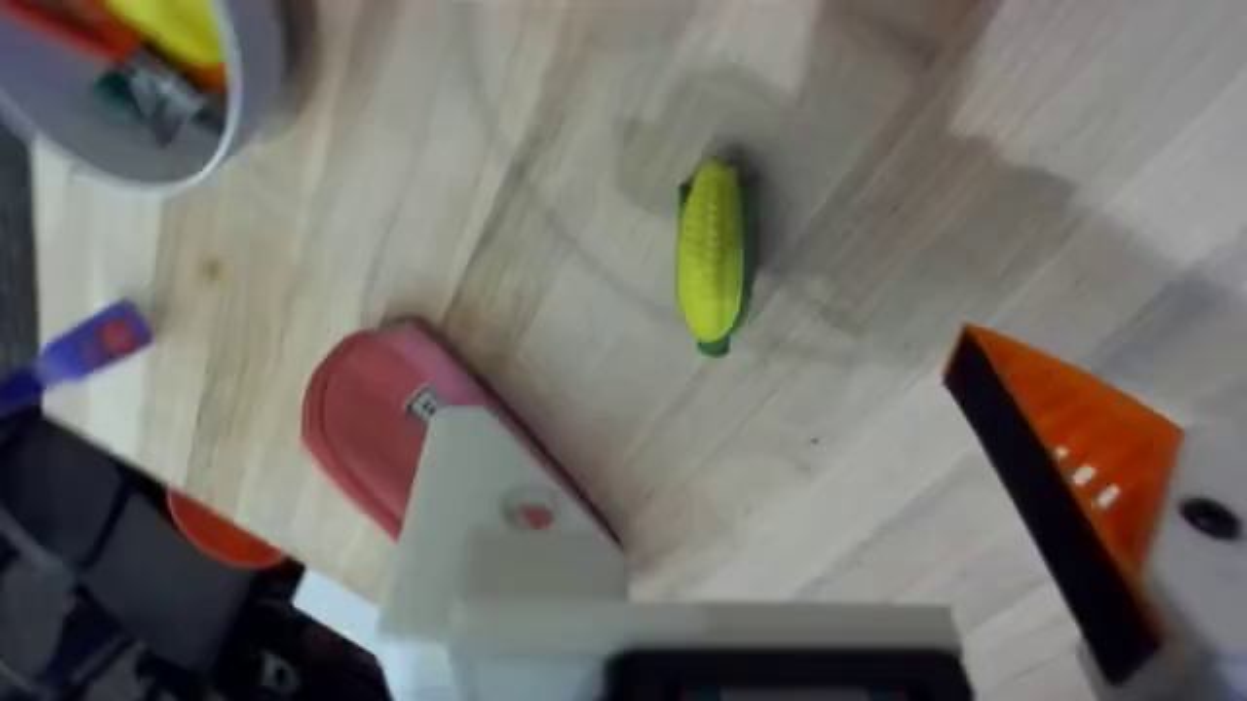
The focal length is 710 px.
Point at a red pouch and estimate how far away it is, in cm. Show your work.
Pixel: (371, 407)
Edges: (327, 476), (458, 359)
Apparent size = sqrt((458 - 327)^2 + (476 - 359)^2) = 176 px
True size: about 9.5 cm
Distance from the camera = focal length * true size / apparent size = 710 * 9.5 / 176 = 38.3 cm
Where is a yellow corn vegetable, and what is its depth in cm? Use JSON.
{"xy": [710, 254], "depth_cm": 31.2}
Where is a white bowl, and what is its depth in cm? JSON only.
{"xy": [135, 78], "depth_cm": 37.8}
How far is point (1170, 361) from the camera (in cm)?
31.3
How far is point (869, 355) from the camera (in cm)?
34.9
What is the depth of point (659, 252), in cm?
35.8
